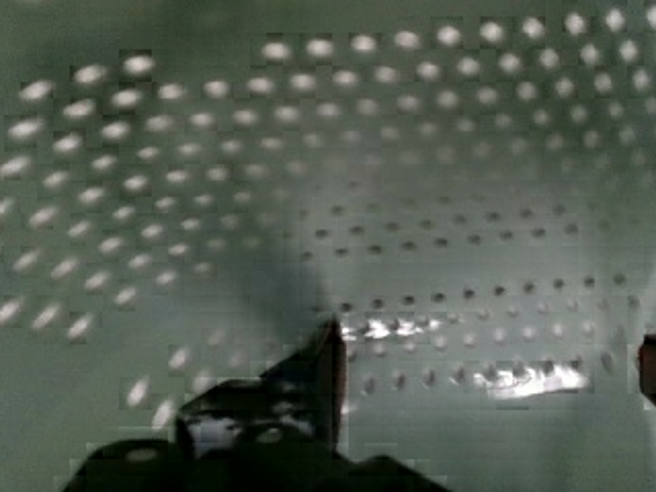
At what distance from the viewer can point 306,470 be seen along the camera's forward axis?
0.094m

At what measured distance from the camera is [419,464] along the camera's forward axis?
0.608 feet

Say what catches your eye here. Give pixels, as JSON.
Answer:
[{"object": "pale mint-green oval plastic strainer", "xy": [433, 185]}]

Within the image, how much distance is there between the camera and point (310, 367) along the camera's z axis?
13.2 cm

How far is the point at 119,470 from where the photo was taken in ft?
0.314

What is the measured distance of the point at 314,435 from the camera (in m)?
0.112
